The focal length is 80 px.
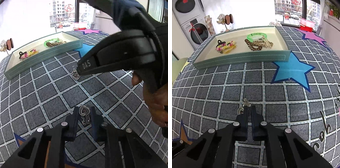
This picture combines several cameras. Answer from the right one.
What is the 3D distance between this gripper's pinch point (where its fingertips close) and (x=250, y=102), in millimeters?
17

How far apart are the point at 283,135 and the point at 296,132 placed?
69 millimetres

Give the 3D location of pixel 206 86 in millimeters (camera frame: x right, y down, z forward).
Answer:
(-126, 6, 173)

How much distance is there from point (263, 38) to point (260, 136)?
0.255 meters

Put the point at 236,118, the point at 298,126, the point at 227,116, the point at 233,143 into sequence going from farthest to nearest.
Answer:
the point at 227,116
the point at 298,126
the point at 236,118
the point at 233,143

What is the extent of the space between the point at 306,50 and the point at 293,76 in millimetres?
142

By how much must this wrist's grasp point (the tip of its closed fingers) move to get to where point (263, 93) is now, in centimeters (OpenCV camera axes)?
(2.5, -2.6, 2.2)

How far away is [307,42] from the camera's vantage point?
0.810 feet

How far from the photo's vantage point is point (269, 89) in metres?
0.152

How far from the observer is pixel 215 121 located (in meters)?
0.125

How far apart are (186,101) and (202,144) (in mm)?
187

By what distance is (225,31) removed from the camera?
136.8cm

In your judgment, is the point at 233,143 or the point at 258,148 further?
the point at 258,148

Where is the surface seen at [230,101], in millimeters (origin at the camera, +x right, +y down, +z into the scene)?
(-49, 34, 145)

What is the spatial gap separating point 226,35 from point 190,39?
1.281 meters

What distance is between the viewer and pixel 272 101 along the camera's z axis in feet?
0.452

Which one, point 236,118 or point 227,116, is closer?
point 236,118

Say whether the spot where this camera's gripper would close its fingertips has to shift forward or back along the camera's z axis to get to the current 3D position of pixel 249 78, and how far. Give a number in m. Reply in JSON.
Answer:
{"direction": "forward", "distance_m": 0.045}

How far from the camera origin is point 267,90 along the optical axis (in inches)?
5.94

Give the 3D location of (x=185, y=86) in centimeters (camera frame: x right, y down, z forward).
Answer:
(-23.2, 0.5, 18.7)

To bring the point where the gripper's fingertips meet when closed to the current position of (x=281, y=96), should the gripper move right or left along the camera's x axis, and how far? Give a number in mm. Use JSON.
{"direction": "right", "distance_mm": 59}

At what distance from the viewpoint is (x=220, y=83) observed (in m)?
0.174

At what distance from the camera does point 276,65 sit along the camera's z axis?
18.4 centimetres

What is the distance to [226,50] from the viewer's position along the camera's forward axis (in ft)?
0.766

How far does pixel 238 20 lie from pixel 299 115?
1.958 meters

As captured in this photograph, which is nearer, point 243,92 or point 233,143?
point 233,143

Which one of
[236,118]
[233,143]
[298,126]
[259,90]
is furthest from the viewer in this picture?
[259,90]
